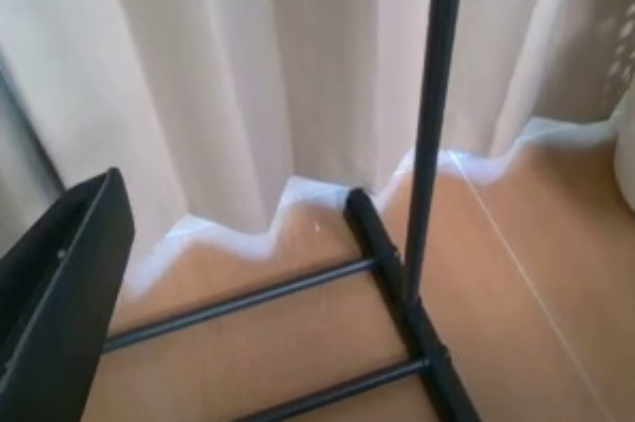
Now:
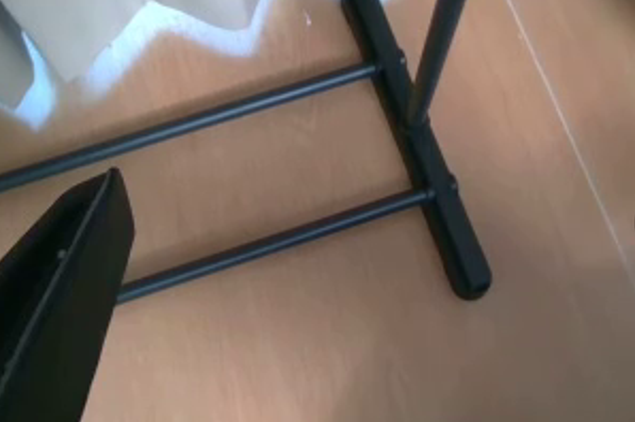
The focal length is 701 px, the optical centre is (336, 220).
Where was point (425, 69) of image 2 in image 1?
[410, 249]
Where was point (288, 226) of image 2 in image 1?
[301, 397]
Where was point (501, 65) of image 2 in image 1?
[481, 257]
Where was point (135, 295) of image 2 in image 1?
out of view
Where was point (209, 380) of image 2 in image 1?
out of view
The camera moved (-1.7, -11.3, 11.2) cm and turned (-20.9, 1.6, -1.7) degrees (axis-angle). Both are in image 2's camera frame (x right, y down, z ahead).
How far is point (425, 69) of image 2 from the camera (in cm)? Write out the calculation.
Match in image 1: (410, 249)
Lens distortion: small
Corrected for the turn = (410, 249) rotated by (20.9, -1.6, 1.7) degrees = (396, -13)
Shift in y = -13 - 69 = -82 px
Pixels from centre = -13 - 220 = -233 px
Depth = (focal length * move down - pixels from centre * move ahead) / shift = (701 * (-11.3) - (-233) * 11.2) / (-82) = (-7921.3 - (-2609.6)) / (-82) = -5311.7 / (-82) = 64.8 cm
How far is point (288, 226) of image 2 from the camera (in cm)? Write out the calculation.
Match in image 1: (301, 397)
Lens distortion: small
Corrected for the turn = (301, 397) rotated by (20.9, -1.6, 1.7) degrees = (281, 136)
Shift in y = 136 - 226 = -90 px
Pixels from centre = 136 - 220 = -84 px
Depth = (focal length * move down - pixels from centre * move ahead) / shift = (701 * (-11.3) - (-84) * 11.2) / (-90) = (-7921.3 - (-940.8)) / (-90) = -6980.5 / (-90) = 77.6 cm
